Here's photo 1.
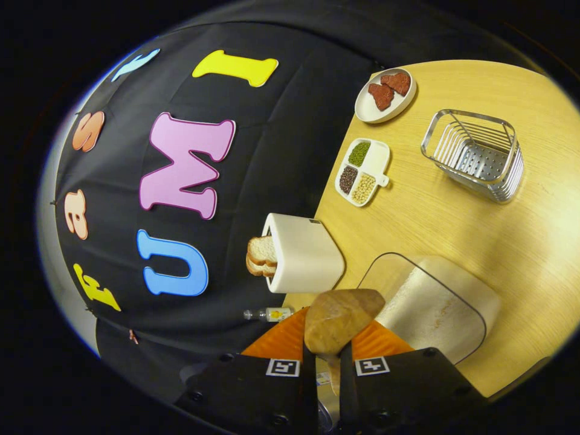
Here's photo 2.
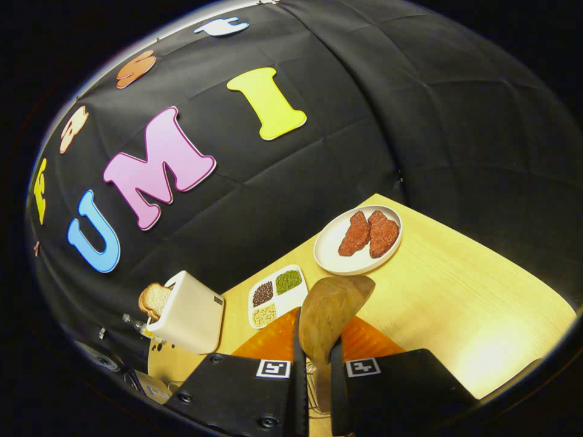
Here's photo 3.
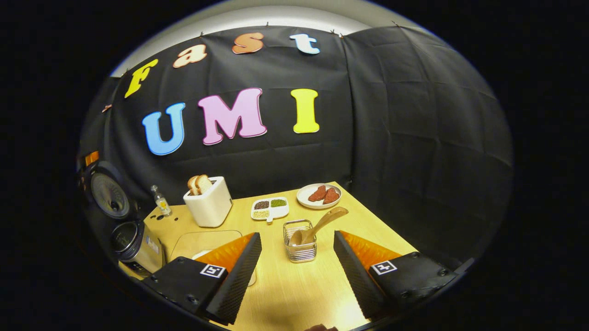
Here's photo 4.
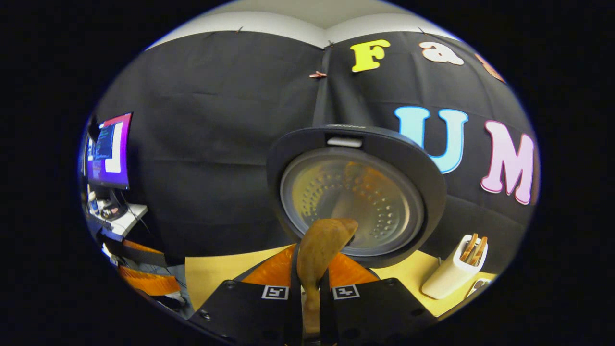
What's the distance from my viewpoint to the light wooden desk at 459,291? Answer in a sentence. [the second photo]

I'd say 18.7 cm.

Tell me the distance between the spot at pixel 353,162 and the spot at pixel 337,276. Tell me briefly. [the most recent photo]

roughly 13.1 cm

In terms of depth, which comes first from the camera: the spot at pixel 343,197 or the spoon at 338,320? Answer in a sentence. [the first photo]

I'd say the spoon at 338,320.

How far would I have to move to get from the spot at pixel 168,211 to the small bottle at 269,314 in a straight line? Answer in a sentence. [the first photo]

They're about 57.6 cm apart.

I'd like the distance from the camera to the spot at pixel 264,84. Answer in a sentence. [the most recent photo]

That's 70.3 cm.

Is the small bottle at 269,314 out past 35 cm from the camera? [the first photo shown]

yes

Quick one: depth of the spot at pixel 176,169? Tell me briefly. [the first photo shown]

Estimated at 58.7 cm.

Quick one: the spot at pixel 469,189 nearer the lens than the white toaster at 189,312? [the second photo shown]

no

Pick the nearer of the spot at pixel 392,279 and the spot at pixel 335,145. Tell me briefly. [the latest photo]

the spot at pixel 392,279

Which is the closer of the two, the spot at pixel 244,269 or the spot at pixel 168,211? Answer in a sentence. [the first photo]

That would be the spot at pixel 168,211.

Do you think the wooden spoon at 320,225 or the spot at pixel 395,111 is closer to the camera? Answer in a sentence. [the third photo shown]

It looks like the wooden spoon at 320,225 is nearer.

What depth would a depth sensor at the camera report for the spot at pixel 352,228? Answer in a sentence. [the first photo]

That's 45.3 cm.

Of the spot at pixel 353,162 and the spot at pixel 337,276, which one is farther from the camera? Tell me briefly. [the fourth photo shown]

The spot at pixel 353,162.

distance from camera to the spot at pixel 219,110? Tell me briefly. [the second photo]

Looks like 52.2 cm.

